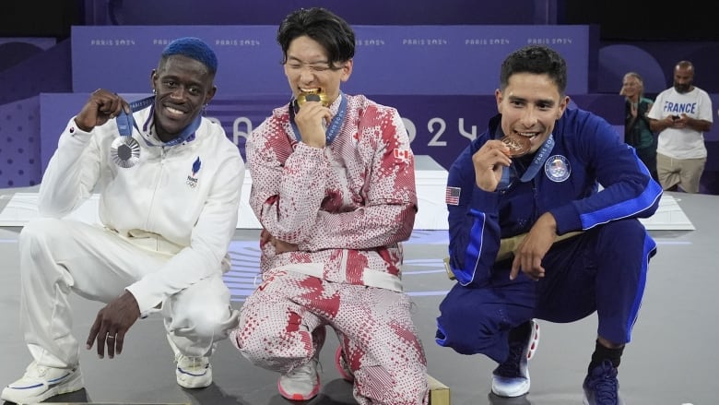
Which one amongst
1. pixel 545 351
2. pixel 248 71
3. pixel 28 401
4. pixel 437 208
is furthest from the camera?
pixel 248 71

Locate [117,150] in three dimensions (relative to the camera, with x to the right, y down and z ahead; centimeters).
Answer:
(-68, -14, 253)

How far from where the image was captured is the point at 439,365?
283 centimetres

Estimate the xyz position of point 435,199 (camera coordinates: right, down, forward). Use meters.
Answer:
(0.47, -0.02, 5.54)

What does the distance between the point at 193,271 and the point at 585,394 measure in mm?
1107

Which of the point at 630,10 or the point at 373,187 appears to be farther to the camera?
the point at 630,10

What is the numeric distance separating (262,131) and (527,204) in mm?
801

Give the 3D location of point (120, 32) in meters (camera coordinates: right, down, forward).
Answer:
(-2.15, -1.53, 8.13)

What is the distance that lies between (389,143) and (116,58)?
6063 mm

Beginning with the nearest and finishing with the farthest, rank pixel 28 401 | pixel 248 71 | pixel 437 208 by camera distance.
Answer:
pixel 28 401 < pixel 437 208 < pixel 248 71

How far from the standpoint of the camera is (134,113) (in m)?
2.68

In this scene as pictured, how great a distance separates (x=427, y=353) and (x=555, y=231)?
0.78m

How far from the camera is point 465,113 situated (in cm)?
732

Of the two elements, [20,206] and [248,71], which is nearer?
[20,206]

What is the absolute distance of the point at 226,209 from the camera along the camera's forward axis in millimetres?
2590

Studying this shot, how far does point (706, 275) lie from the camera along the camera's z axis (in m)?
4.14

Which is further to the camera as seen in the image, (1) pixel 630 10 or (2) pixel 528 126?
(1) pixel 630 10

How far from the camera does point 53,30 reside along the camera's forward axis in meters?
8.82

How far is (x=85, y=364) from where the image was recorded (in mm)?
2797

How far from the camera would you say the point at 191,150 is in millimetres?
2656

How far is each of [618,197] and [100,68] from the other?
6.63 metres

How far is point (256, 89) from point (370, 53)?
3.60 feet

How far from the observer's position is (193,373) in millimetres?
2586
